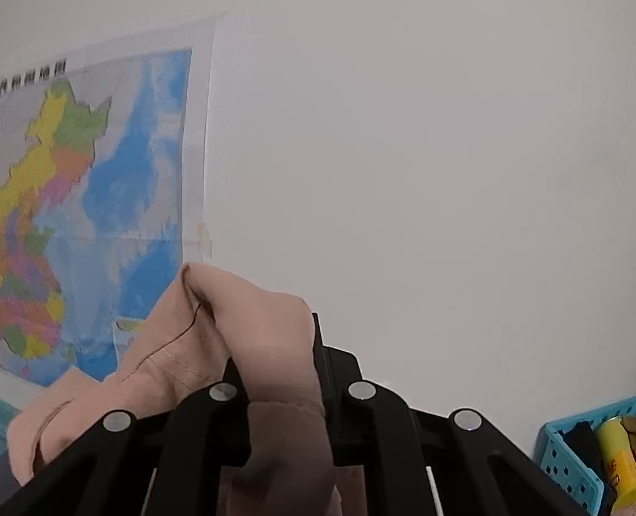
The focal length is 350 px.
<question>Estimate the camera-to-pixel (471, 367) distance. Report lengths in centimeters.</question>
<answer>45.7 cm</answer>
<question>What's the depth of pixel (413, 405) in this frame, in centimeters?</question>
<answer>47.4 cm</answer>
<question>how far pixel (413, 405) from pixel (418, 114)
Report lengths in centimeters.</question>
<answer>41.5 cm</answer>
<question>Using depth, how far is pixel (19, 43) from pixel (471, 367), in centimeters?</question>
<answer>106.8 cm</answer>
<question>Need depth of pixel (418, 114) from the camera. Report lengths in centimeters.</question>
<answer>42.8 cm</answer>
